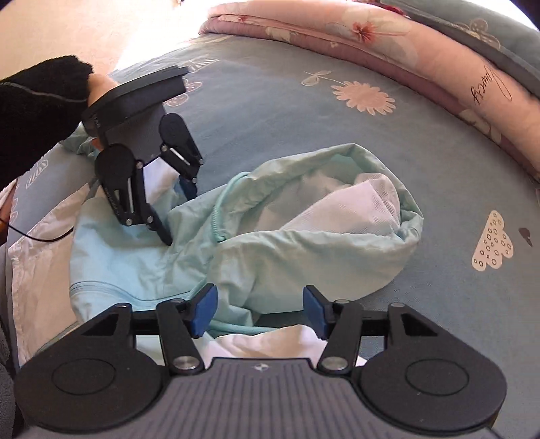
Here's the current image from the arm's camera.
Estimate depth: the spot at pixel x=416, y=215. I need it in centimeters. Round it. About 20 centimeters.
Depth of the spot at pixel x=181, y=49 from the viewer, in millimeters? It's about 828 millimeters away.
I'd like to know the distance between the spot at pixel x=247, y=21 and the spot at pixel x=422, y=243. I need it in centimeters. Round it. About 105 centimeters apart.
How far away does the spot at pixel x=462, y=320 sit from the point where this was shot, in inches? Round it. Approximately 8 inches.
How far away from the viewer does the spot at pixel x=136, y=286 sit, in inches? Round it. 9 inches.
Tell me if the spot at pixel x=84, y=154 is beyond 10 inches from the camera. yes
